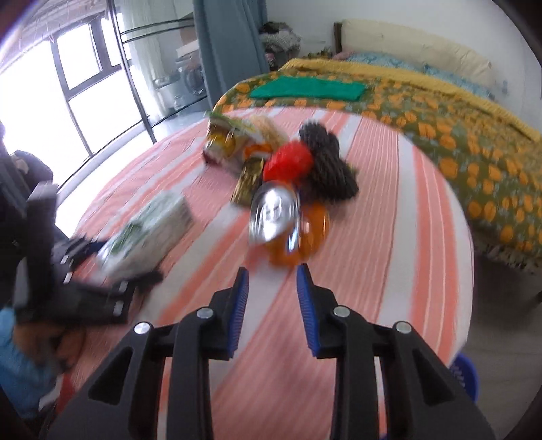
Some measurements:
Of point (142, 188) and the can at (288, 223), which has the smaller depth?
That would be the can at (288, 223).

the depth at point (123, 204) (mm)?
Looks like 296 mm.

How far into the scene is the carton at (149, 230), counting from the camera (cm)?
Close to 18.3 cm.

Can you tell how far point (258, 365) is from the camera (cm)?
Roughly 12.7 cm.

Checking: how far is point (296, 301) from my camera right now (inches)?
The camera is 6.3 in from point (296, 301).

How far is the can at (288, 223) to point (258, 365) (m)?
Somewhere around 0.109 m.

